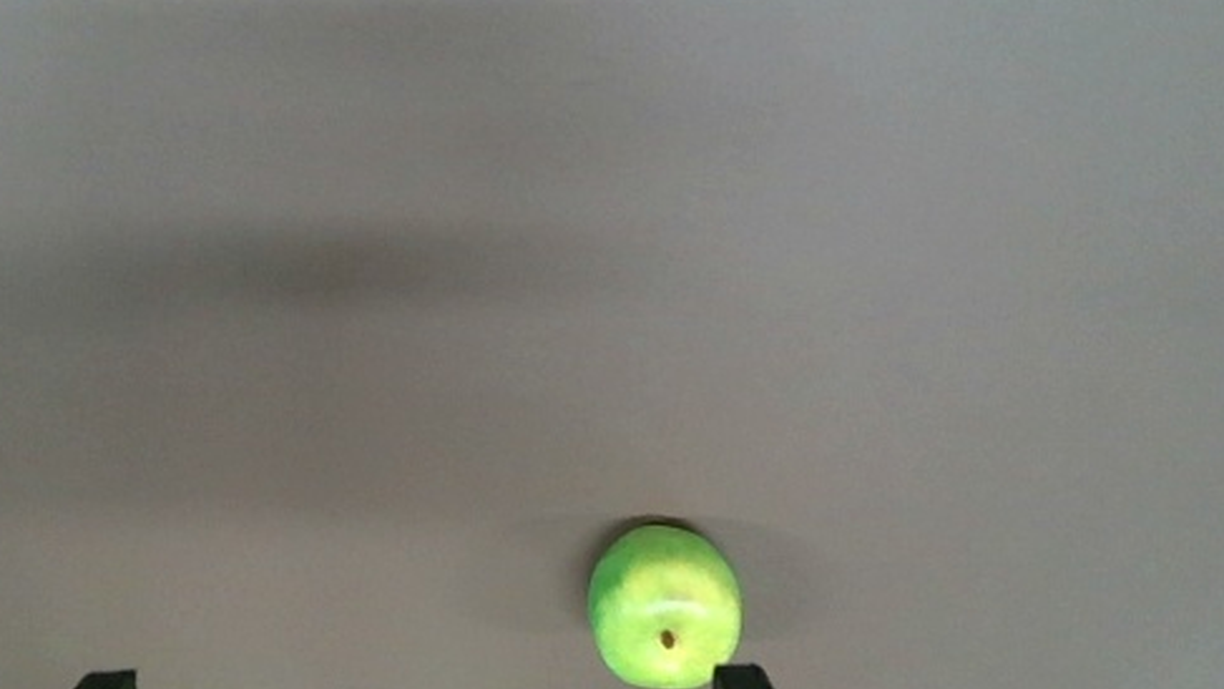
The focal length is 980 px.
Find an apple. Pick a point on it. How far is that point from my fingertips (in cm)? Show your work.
Where the fingertips would meet: at (427, 685), depth ≈ 16.4 cm
Apple: at (667, 597), depth ≈ 48.3 cm
Forward = object depth - fingertip depth = 48.3 - 16.4 = 31.9 cm
Right of the fingertips ≈ 9.8 cm
Down from the fingertips ≈ 7.3 cm
Total distance = √(forward² + right² + down²) = √(31.9² + 9.8² + 7.3²) = 34.2 cm
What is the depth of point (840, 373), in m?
0.490
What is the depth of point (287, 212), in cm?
47.7
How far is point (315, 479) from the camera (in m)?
0.540
